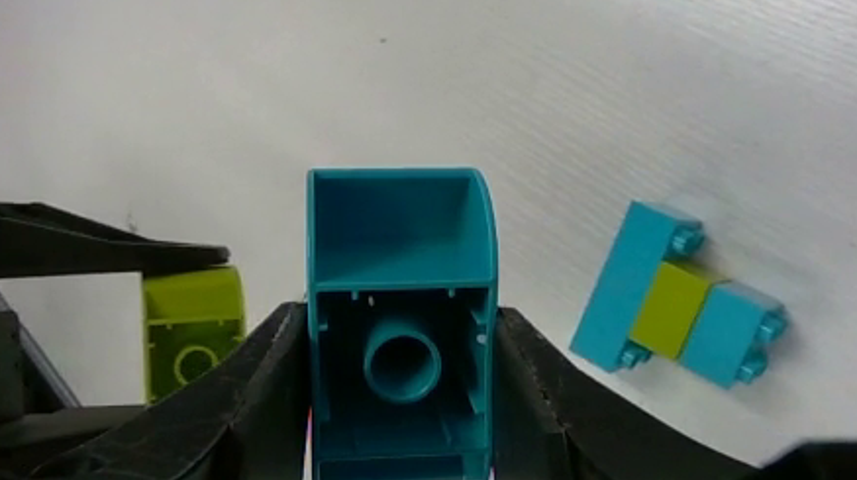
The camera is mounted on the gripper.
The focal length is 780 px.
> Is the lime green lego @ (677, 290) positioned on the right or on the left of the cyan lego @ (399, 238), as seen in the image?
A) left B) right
B
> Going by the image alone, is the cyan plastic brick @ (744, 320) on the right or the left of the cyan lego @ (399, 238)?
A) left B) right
B
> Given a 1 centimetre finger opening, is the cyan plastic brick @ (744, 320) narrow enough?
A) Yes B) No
B
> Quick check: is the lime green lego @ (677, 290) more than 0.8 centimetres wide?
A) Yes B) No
A
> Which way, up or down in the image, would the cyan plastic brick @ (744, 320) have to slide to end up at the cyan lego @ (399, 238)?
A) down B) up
B
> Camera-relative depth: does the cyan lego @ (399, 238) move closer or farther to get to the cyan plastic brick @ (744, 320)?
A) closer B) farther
B
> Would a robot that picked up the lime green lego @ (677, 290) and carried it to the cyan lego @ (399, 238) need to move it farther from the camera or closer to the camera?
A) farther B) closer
B
